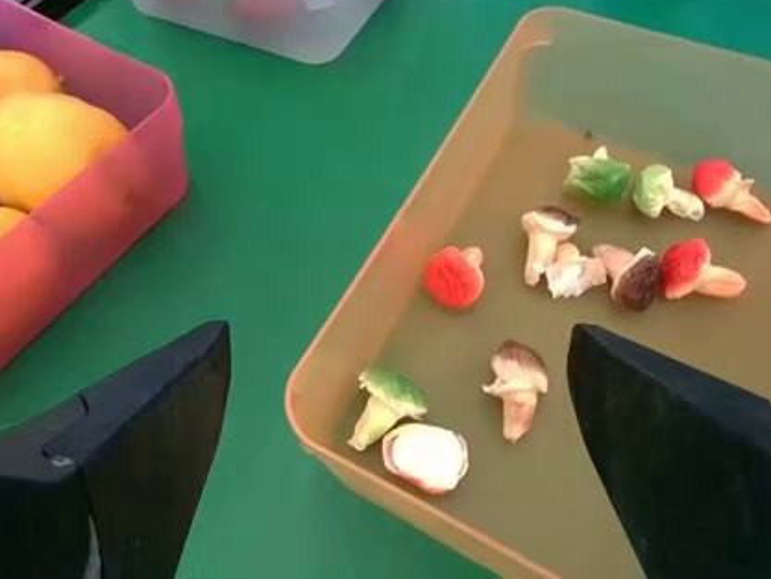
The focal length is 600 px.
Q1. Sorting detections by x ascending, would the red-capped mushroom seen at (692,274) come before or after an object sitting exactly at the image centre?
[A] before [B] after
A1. [B] after

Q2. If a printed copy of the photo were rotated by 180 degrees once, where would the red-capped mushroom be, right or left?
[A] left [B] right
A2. [A] left

